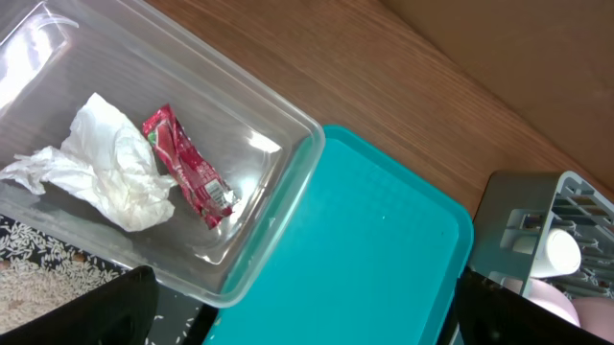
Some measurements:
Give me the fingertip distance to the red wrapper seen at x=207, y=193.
24.8 centimeters
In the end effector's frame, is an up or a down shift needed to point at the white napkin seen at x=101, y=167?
down
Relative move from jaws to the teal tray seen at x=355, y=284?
right 6.1 centimeters; down 23.8 centimeters; forward 23.2 centimeters
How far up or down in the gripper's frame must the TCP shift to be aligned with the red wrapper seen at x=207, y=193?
down 8.7 centimeters
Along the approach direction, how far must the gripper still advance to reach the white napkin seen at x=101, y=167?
18.8 centimeters
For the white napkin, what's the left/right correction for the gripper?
left 19.2 centimeters
